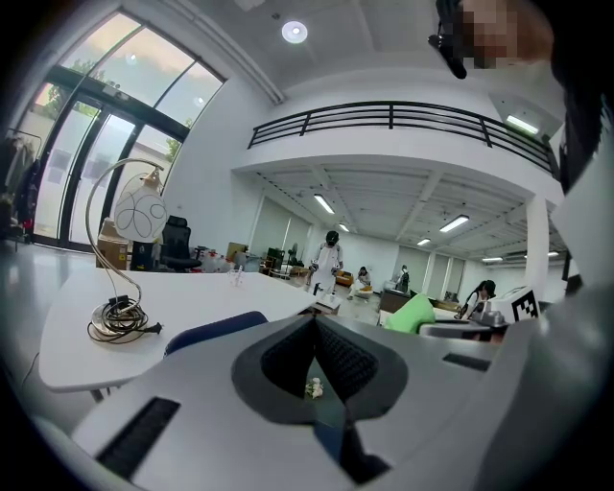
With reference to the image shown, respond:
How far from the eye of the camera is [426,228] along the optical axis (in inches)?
149.94

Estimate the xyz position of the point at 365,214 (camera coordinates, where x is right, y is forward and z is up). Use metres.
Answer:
(1.747, 4.316, 0.927)

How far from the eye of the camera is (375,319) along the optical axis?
311.2cm

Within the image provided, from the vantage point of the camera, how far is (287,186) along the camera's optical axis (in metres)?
3.92

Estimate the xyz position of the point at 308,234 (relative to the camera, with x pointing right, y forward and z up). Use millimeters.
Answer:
(-32, 5942, 389)

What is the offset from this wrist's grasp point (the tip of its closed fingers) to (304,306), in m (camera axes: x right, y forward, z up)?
(-0.033, 0.634, -0.285)

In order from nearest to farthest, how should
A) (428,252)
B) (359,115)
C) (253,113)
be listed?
(359,115), (253,113), (428,252)

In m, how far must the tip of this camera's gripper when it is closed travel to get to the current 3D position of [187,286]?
0.73

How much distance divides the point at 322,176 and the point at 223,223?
2.41 m

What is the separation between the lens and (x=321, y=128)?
2.13 m

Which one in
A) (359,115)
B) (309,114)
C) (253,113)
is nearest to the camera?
(359,115)

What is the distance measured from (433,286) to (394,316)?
20.362 ft

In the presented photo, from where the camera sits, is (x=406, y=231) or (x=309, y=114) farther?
(x=406, y=231)

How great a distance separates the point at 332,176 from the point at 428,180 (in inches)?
69.55

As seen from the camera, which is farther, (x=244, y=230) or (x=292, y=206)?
(x=292, y=206)

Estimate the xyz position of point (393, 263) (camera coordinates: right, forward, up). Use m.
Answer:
(3.088, 4.826, -0.710)

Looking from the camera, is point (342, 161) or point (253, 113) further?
point (253, 113)

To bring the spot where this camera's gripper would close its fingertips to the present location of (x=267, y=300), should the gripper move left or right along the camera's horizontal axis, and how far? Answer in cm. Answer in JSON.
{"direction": "left", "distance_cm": 22.0}

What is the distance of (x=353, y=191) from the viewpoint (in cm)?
315.6

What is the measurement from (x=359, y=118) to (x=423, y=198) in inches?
68.89

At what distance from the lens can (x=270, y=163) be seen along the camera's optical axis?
2.37 meters

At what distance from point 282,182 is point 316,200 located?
1231 mm

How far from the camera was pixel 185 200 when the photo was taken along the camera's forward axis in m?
2.21

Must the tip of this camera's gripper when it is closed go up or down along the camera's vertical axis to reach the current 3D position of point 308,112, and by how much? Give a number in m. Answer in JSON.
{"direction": "up", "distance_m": 2.676}

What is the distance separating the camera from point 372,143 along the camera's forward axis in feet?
5.08

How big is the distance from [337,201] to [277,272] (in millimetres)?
2702

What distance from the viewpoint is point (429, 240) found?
3.97m
